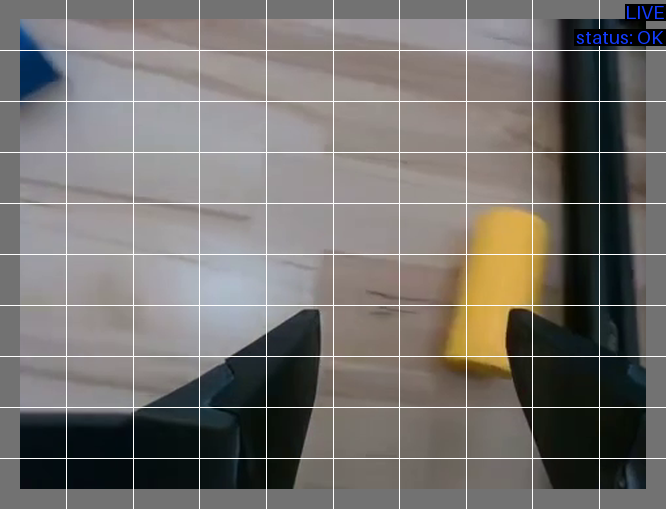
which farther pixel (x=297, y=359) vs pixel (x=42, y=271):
pixel (x=42, y=271)
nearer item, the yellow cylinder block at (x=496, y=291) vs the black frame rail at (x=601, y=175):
yellow cylinder block
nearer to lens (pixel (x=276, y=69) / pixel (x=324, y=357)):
pixel (x=324, y=357)
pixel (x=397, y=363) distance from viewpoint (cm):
16.6
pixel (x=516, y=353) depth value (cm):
9.5
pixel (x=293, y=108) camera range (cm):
19.6
